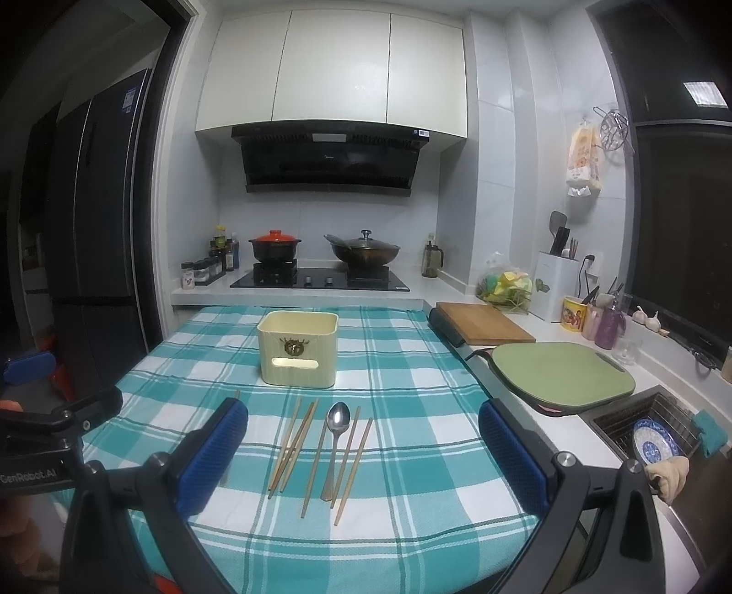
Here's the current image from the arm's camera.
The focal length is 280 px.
With sorted(objs, key=lambda o: -o.x), would the wooden board near (x=479, y=322) appear before or after a detection at the image's centre column?
=> before
If the camera pans left, does the wooden board near (x=479, y=322) leave the frame earlier or later than whatever is at the centre right now?
=> earlier
Would taping a card over the right half of the image leave the green board near (x=562, y=376) mostly uncovered?
=> no
